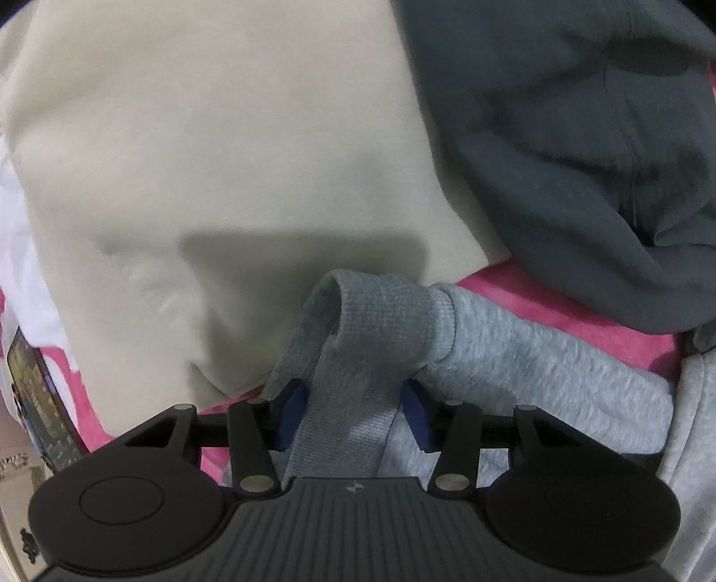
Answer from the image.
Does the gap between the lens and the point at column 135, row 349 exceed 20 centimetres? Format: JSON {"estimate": false}
